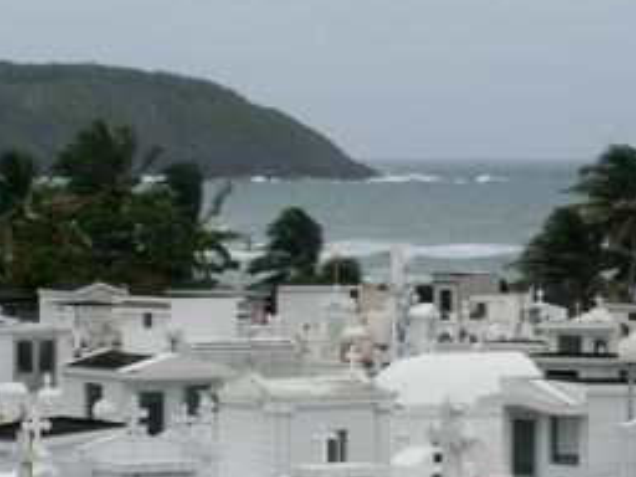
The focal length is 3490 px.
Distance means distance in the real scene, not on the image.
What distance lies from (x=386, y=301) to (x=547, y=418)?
39.0m

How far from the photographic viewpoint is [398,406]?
38.7 metres

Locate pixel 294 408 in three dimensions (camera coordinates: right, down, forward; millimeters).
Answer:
(-234, 1696, 34817)

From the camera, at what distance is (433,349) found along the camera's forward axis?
2184 inches

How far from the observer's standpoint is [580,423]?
34.0 metres

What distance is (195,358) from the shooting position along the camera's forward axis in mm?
52811

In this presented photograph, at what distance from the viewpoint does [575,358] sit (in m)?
52.5

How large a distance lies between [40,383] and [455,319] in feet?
35.0

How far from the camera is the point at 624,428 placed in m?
24.5

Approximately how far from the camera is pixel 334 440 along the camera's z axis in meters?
34.6

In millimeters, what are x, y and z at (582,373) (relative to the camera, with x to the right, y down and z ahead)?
(3687, 1888, 48801)

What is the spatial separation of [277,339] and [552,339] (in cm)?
483

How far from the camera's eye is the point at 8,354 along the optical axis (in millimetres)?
63656

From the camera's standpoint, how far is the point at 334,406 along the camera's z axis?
35268 millimetres

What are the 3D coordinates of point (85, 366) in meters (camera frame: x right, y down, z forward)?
(-3.52, 1.94, 52.85)
